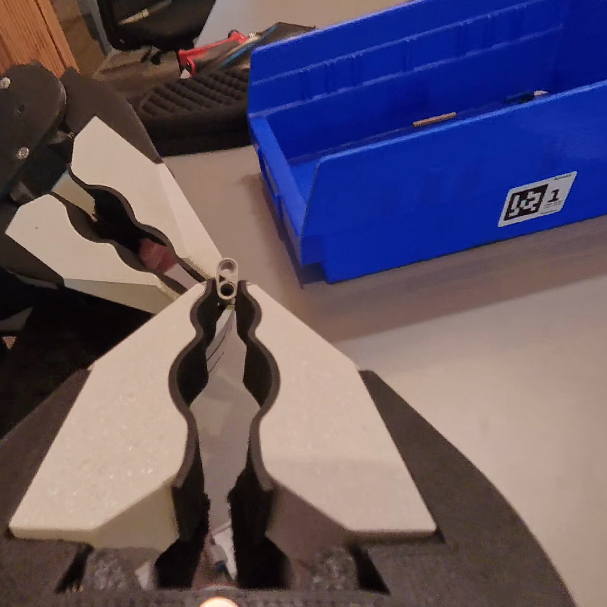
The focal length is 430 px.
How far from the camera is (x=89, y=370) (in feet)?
0.281

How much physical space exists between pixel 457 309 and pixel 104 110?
23.0 cm

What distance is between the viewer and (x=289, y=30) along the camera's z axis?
0.728m

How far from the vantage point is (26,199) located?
6.74 inches

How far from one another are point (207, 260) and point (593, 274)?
256mm

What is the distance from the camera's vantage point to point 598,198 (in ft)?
1.072

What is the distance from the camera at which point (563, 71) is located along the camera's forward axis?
1.487 feet

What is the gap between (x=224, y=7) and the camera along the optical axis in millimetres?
1038

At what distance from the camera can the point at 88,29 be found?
351.5 centimetres

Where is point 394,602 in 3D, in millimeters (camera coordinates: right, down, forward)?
(10, 36, 53)

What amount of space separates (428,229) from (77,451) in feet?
0.898

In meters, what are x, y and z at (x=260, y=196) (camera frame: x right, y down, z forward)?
(-0.045, -0.099, 0.412)

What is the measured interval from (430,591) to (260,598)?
0.076 ft

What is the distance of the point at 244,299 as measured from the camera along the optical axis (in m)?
0.120

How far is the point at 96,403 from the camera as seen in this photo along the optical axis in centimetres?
7.8

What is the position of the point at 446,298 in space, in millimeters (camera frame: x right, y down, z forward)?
(87, -2, 302)
